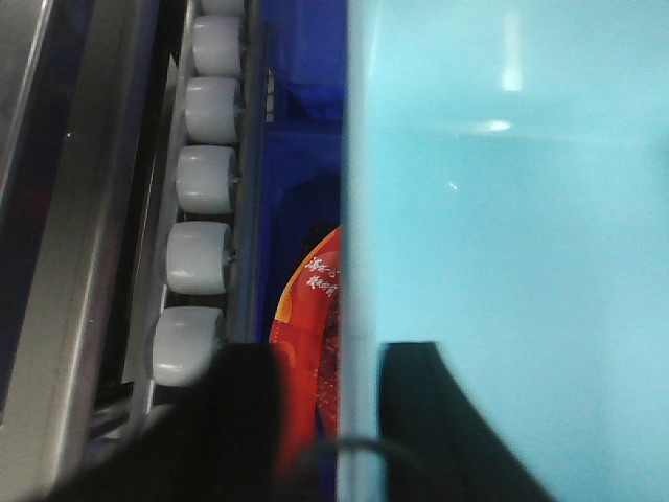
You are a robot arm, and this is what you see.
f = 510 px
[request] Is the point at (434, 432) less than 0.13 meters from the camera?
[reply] yes
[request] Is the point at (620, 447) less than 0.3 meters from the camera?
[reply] yes
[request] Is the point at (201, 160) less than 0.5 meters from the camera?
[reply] yes
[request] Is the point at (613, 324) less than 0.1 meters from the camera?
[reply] no
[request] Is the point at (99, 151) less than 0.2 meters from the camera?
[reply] no
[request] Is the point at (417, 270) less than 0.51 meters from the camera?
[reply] yes
